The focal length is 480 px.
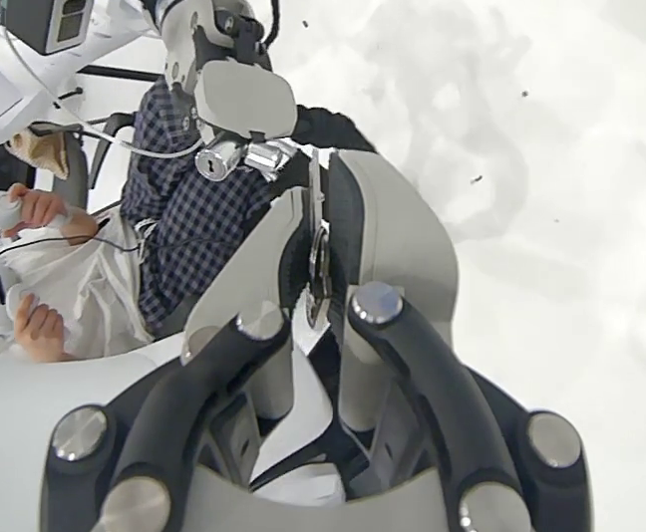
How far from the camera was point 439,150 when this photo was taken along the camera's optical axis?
450 millimetres

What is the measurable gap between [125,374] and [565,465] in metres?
0.50

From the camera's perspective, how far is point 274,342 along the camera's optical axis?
0.09m

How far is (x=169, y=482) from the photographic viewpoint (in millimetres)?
64

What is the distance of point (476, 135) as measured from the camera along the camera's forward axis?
1.368ft

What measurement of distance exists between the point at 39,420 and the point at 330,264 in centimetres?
41.9

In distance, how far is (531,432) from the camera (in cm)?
7.4

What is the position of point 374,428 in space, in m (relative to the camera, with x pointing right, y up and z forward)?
(0.009, -0.030, 0.094)

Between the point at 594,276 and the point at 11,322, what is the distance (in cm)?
90.0

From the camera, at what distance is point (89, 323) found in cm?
93.8

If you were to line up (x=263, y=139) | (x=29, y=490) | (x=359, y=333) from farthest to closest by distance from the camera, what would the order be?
(x=29, y=490), (x=263, y=139), (x=359, y=333)

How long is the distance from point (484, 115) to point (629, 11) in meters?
0.14

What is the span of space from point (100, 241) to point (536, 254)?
899 millimetres

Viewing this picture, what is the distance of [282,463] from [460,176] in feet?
1.19

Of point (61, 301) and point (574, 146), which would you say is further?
point (61, 301)

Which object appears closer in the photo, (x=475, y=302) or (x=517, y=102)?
(x=517, y=102)

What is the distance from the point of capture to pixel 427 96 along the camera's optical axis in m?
0.45

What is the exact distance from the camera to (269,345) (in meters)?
0.09

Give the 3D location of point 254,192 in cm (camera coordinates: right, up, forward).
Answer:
(-14.1, 14.3, 93.5)

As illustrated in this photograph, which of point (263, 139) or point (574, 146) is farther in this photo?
point (574, 146)

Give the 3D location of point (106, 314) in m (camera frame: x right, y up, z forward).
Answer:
(-0.428, -0.094, 0.958)

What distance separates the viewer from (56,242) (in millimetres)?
1030

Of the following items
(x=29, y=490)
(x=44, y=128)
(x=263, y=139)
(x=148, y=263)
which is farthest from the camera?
(x=44, y=128)
